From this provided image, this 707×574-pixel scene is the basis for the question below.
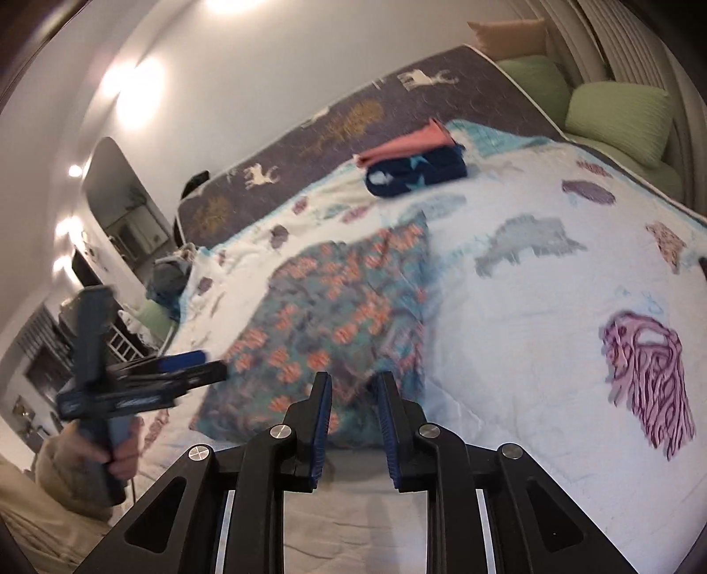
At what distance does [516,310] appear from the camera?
17.1cm

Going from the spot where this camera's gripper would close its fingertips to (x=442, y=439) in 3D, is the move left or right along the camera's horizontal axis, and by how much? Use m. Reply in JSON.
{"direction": "right", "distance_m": 0.025}

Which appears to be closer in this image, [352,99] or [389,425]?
[389,425]

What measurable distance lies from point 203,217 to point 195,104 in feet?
2.549

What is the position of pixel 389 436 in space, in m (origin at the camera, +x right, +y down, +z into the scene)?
(0.011, 0.040, 0.080)

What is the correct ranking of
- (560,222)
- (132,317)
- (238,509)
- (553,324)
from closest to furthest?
(238,509), (553,324), (560,222), (132,317)

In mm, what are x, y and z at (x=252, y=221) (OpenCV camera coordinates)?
(-511, -438, 1224)

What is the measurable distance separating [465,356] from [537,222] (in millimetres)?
198

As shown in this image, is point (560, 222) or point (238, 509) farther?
point (560, 222)

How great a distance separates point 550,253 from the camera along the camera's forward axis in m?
0.197

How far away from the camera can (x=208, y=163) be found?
4.444ft

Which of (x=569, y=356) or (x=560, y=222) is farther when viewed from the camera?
(x=560, y=222)

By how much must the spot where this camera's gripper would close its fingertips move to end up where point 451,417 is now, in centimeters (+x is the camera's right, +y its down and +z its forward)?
(5.3, 2.4, 1.1)

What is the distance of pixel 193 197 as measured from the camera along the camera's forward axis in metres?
1.343

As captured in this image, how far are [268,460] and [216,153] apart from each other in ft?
5.955

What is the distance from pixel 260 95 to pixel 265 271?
1257 mm

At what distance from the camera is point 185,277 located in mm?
1229

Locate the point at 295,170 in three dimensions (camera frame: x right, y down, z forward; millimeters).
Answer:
(-284, -657, 1134)

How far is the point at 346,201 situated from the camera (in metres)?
0.870

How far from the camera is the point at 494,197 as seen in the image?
33.2 cm

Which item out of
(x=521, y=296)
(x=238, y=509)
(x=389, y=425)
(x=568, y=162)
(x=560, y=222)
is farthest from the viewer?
(x=568, y=162)

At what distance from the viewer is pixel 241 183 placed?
1287 mm

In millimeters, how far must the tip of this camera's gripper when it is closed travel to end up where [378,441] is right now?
40

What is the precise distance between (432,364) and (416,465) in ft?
0.369

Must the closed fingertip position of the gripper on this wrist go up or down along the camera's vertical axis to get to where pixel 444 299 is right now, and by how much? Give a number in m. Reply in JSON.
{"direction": "up", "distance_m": 0.046}

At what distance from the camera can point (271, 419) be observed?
15.8cm

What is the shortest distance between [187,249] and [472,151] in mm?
1448
